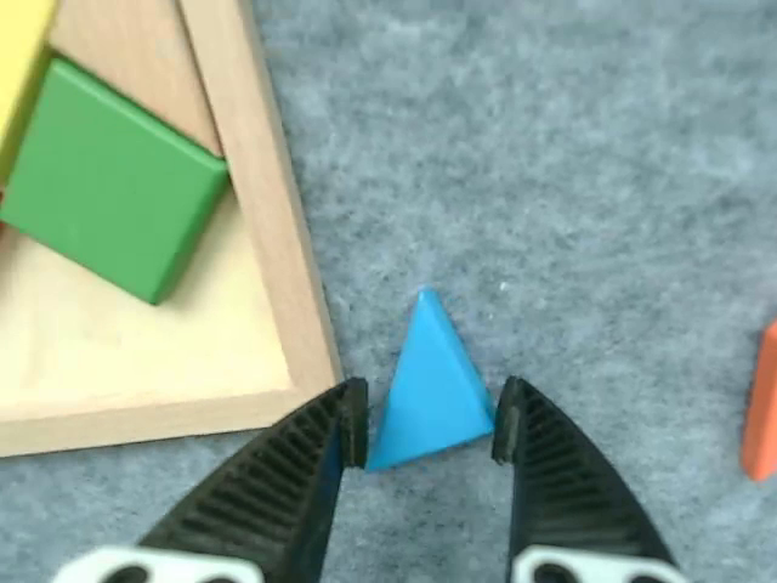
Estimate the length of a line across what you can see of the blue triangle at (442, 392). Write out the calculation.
Real size: about 2.2 cm
Edge pixels: (394, 377), (491, 407)
Size in pixels = sqrt((491 - 394)^2 + (407 - 377)^2) = 102 px
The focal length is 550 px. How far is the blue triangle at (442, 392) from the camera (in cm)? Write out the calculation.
Depth = focal length * real size / size in pixels = 550 * 2.2 / 102 = 11.9 cm
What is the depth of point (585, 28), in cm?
9.9
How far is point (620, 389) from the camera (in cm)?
12.6
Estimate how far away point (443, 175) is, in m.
0.11
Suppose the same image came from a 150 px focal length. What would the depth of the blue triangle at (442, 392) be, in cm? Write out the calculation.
Depth = focal length * real size / size in pixels = 150 * 2.2 / 102 = 3.2 cm
